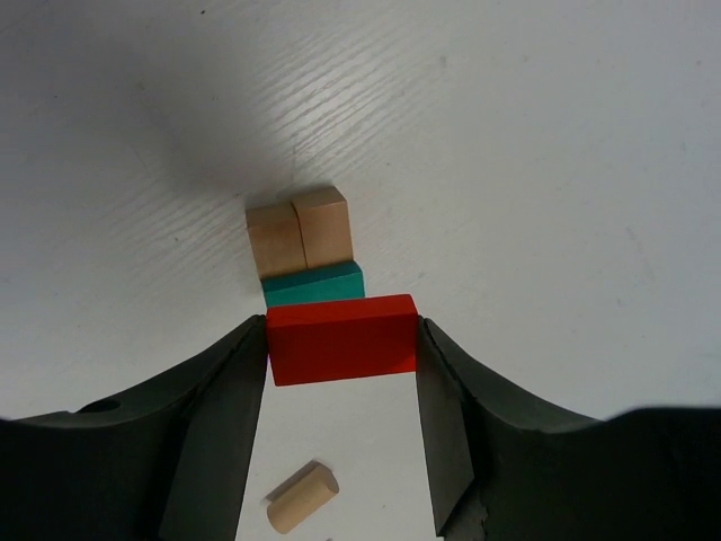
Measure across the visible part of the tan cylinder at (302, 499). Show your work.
True size ≈ 2.5 cm
Opposite edges: (291, 486), (313, 512)
Size in pixels = √((313 − 291)² + (512 − 486)²) = 34 px
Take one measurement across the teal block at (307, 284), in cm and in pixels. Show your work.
True size ≈ 4.9 cm
Opposite edges: (263, 289), (361, 279)
Size in pixels = √((361 − 263)² + (289 − 279)²) = 99 px
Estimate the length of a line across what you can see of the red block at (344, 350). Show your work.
True size ≈ 2.7 cm
Opposite edges: (340, 301), (347, 378)
Size in pixels = √((347 − 340)² + (378 − 301)²) = 77 px
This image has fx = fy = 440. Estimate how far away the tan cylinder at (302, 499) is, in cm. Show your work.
Distance = focal length × true size / size in pixels = 440 × 2.5 / 34 = 32.4 cm
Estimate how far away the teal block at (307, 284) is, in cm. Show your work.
Distance = focal length × true size / size in pixels = 440 × 4.9 / 99 = 21.8 cm
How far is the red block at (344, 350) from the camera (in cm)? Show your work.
Distance = focal length × true size / size in pixels = 440 × 2.7 / 77 = 15.4 cm
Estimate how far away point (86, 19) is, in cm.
17.6
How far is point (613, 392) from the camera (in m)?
0.399
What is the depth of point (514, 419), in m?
0.068
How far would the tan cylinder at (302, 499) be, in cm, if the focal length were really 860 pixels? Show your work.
Distance = focal length × true size / size in pixels = 860 × 2.5 / 34 = 63.2 cm
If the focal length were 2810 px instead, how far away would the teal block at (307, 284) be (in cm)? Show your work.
Distance = focal length × true size / size in pixels = 2810 × 4.9 / 99 = 139.1 cm
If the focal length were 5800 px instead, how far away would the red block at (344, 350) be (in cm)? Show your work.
Distance = focal length × true size / size in pixels = 5800 × 2.7 / 77 = 203.4 cm
